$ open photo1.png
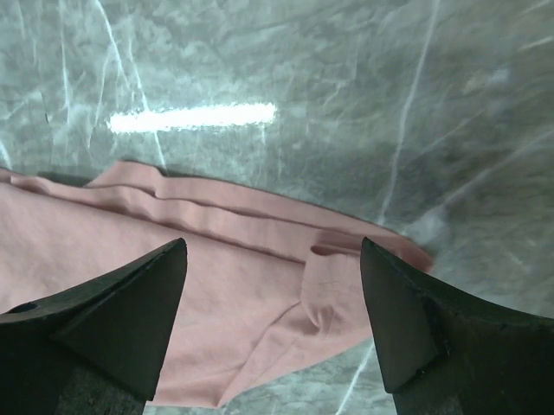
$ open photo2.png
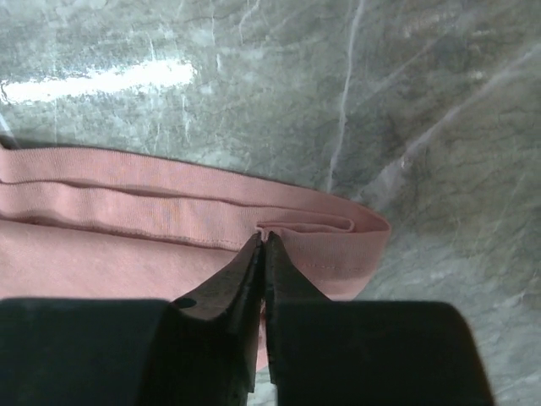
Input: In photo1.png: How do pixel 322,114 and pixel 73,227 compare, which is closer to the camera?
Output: Pixel 322,114.
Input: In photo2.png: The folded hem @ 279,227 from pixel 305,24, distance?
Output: 82mm.
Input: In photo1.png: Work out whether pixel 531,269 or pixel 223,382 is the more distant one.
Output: Pixel 223,382.
